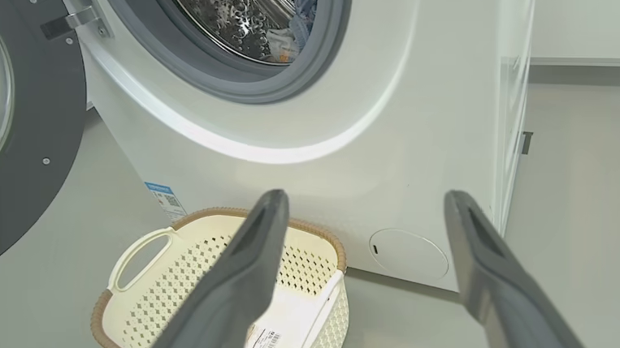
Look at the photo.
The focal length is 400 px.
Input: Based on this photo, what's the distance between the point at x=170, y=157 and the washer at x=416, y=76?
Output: about 39.7 cm
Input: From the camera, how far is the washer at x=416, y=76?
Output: about 35.0 cm
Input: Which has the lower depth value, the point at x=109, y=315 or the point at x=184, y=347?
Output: the point at x=184, y=347
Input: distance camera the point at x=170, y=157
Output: about 60.5 cm
